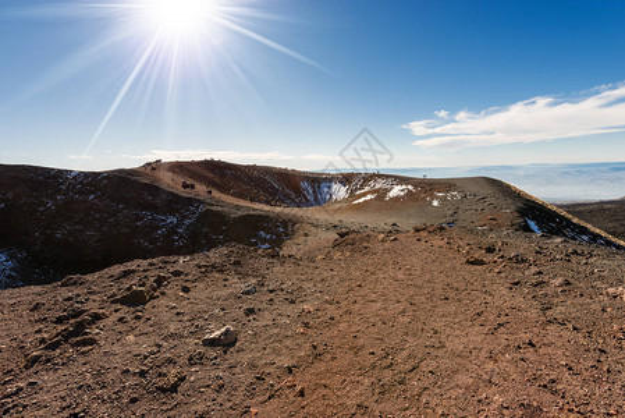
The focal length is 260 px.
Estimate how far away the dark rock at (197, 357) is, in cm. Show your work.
Edge pixels: (187, 358), (205, 358)
Physical size ≈ 33.5 cm
Apparent size = 205 - 187 = 18 px
Distance = focal length × physical size / apparent size = 260 × 33.5 / 18 = 483.9 cm
